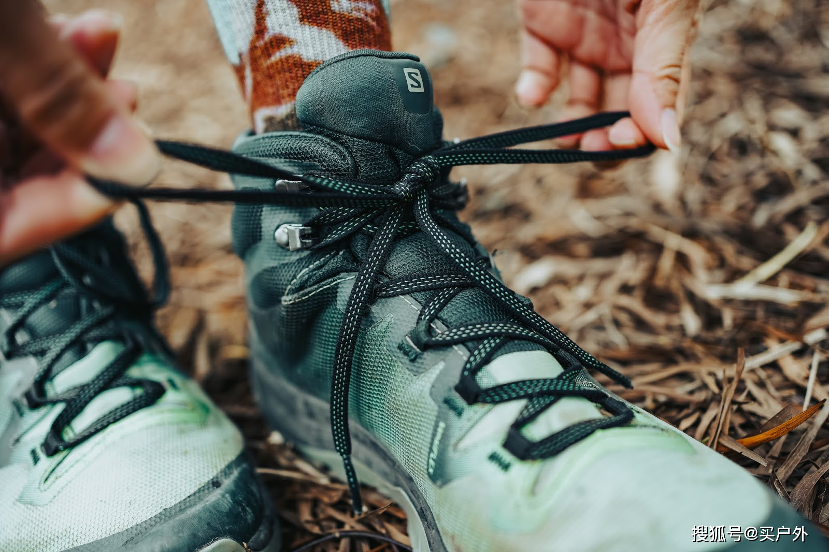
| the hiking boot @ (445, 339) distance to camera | 32 cm |
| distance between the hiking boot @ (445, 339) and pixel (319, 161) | 10 cm |
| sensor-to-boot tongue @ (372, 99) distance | 34 cm |
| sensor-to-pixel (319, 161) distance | 34 cm |
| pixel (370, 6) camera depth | 38 cm |
